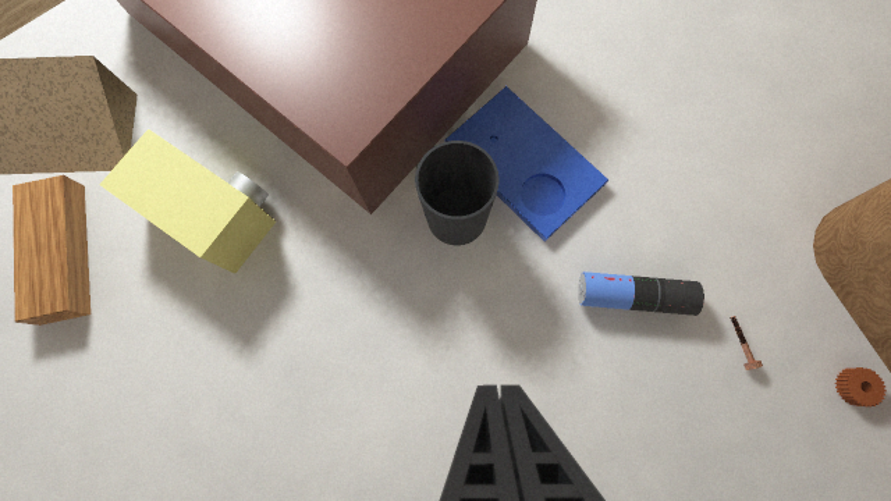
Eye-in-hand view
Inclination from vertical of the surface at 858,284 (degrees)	0°
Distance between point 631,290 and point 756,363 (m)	0.086 m
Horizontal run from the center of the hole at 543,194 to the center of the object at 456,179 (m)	0.057 m
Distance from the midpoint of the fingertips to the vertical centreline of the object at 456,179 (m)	0.111 m
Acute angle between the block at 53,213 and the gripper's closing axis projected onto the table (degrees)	78°
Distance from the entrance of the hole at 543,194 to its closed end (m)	0.005 m
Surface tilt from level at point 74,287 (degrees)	89°
